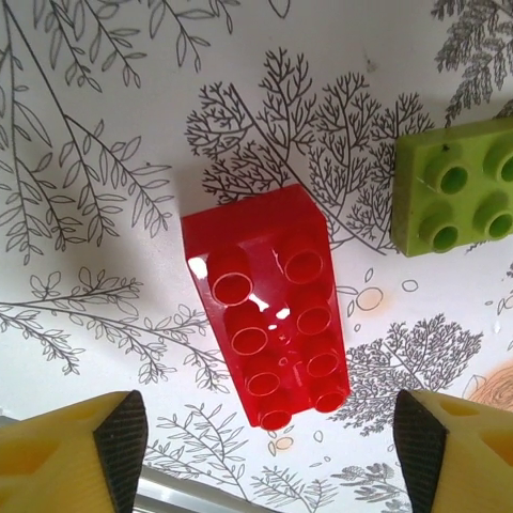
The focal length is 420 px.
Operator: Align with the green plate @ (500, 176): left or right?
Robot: right
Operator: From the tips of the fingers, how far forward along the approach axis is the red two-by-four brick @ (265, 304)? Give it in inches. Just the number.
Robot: 0.6
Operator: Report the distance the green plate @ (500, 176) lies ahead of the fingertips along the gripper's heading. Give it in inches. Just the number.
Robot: 1.3
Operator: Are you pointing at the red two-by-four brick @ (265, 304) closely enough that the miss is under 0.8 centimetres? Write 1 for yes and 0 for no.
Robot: 0
